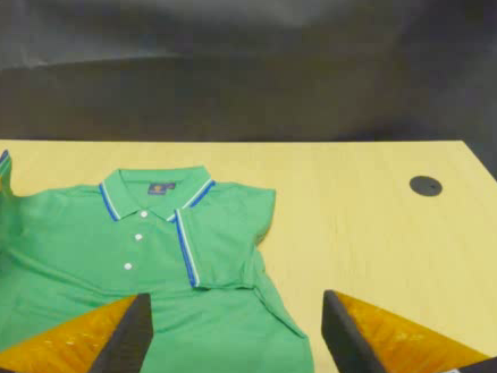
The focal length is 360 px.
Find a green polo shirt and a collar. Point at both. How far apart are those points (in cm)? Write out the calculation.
Green polo shirt: pixel (79, 251), depth ≈ 42.0 cm
Collar: pixel (125, 186), depth ≈ 55.6 cm
Gap across the image ≈ 8.4 cm
Depth gap = 55.6 - 42.0 = 13.6 cm
Straight-line distance = √(gap across the image² + depth gap²) = √(8.4² + 13.6²) = 16.0 cm
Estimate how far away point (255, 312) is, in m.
0.34
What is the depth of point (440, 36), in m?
0.52
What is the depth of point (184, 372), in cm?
27.2
